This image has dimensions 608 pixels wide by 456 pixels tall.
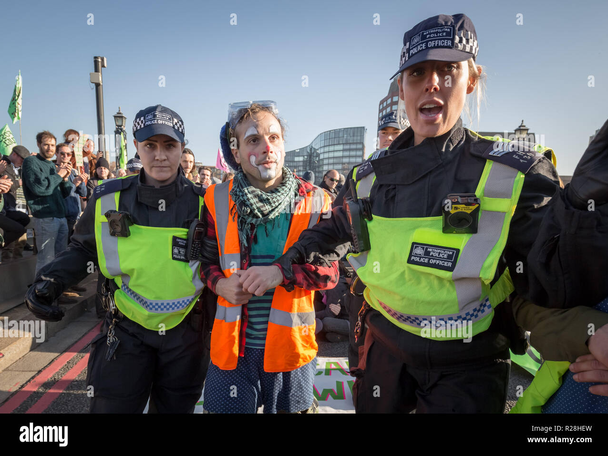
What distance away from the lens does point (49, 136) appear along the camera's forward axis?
4.99m

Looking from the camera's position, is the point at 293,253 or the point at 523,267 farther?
the point at 293,253

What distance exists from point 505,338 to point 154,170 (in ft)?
6.65

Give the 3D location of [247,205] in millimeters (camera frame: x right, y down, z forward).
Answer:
(-309, -121, 1798)

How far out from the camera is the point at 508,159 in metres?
1.21

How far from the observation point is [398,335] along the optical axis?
137cm

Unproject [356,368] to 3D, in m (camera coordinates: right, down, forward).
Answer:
(0.27, 0.71, 1.65)

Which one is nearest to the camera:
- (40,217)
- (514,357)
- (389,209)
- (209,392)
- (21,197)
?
(389,209)

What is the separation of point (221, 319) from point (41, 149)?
5.04 meters

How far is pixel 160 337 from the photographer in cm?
187

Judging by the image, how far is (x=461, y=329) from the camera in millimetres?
1228

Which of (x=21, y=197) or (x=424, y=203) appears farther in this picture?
(x=21, y=197)

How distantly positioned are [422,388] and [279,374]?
0.75m

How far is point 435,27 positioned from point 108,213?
1886mm

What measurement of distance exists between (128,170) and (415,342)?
750 centimetres

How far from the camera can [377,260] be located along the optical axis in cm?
141

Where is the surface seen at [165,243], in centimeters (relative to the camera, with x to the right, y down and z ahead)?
(-78, 9, 185)

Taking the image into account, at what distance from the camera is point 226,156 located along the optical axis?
7.04 feet

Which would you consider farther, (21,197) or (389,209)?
(21,197)

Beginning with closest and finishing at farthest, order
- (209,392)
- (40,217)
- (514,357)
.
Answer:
(209,392)
(514,357)
(40,217)

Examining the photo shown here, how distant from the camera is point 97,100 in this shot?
729 centimetres

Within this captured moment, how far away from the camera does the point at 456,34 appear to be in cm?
133

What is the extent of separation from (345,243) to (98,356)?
5.06ft
